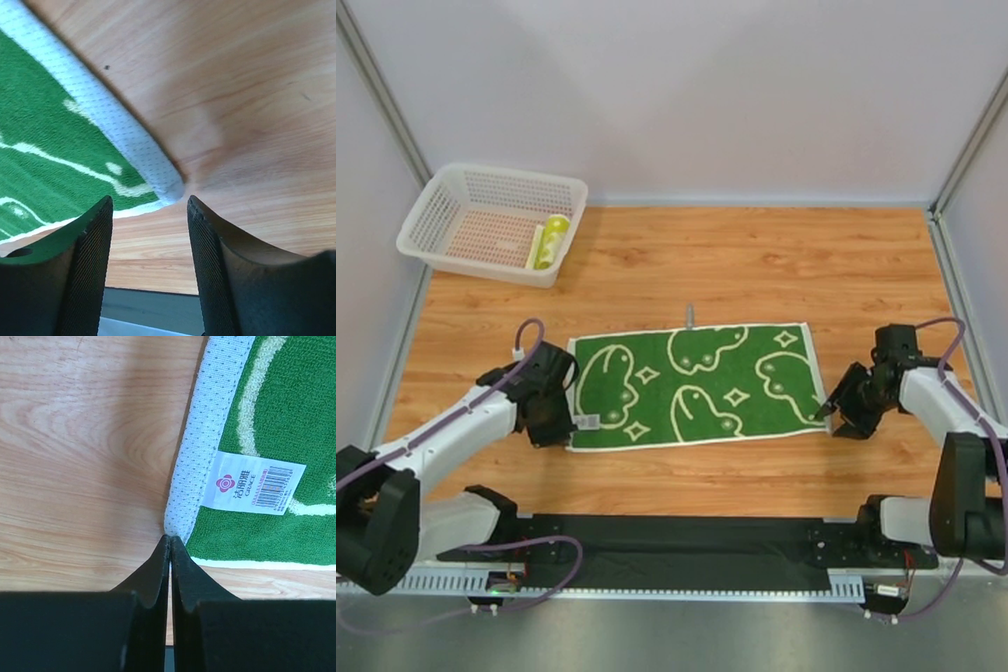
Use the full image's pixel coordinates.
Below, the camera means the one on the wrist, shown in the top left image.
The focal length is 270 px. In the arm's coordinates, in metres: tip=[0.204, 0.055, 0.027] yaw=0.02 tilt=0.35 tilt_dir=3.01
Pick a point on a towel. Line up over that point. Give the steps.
Towel: at (1, 126)
Spot straight below the gripper: (155, 192)
Offset right in the picture ≈ -0.101 m
Offset up in the picture ≈ 0.021 m
Picture right, in the arm's axes = (cos(yaw), sin(yaw)) = (cos(0.02), sin(0.02)) = (1.000, 0.020)
Picture up, in the arm's axes = (-sin(yaw), cos(yaw)) = (-0.020, 1.000)
Move = offset right × picture right + offset up × picture up = -0.101 × (1.000, 0.020) + 0.021 × (-0.020, 1.000) = (-0.101, 0.019) m
New position = tip + move = (0.204, 0.055) + (-0.101, 0.019) = (0.103, 0.074) m
Distance to move = √((-0.101)² + 0.019²) = 0.103 m
Lined up before moving (within 0.02 m)? 0.103 ≥ 0.02, so no
